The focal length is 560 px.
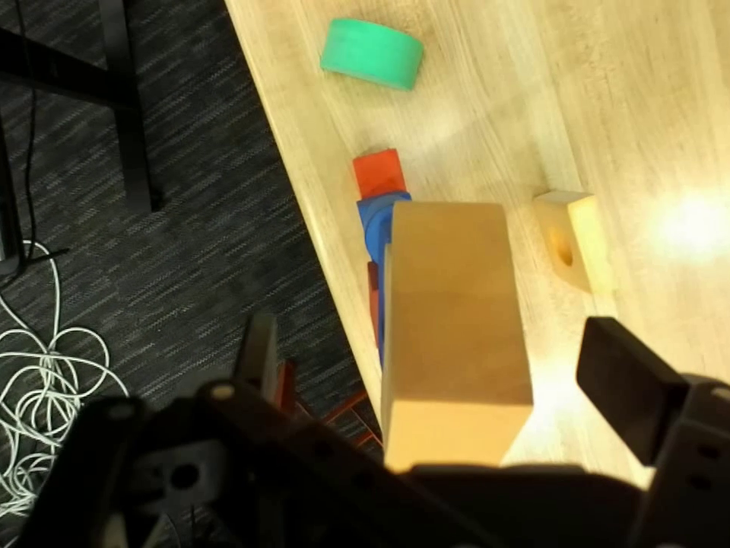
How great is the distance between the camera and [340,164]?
0.487 m

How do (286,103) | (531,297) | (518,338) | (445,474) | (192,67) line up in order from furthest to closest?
(192,67)
(531,297)
(286,103)
(518,338)
(445,474)

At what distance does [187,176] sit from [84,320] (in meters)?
0.485

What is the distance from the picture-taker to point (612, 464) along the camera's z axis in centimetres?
55.5

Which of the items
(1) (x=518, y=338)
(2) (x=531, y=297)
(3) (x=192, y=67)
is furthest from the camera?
(3) (x=192, y=67)

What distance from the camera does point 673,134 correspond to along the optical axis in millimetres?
499

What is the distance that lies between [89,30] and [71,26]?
0.144 feet

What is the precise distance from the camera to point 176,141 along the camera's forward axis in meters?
1.399

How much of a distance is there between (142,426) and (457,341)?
91 mm

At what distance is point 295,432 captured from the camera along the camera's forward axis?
0.306 ft

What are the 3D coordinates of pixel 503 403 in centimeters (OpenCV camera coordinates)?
(3.6, 3.4, 15.0)

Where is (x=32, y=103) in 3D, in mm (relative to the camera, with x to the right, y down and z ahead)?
(-834, -427, 1346)

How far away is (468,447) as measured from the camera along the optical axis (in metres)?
0.171

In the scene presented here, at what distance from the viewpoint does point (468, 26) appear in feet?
1.549

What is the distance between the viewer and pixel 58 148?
1380mm

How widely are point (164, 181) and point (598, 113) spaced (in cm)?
117.4

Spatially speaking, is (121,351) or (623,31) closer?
(623,31)

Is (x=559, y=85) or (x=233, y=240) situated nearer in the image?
(x=559, y=85)

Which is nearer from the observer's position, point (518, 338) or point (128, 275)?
point (518, 338)

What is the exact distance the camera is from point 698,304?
534 mm

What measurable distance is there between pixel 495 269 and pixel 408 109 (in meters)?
0.340

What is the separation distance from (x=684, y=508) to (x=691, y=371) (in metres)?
0.542

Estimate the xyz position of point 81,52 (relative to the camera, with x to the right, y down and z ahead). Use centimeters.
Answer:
(-70.3, -54.9, 134.1)
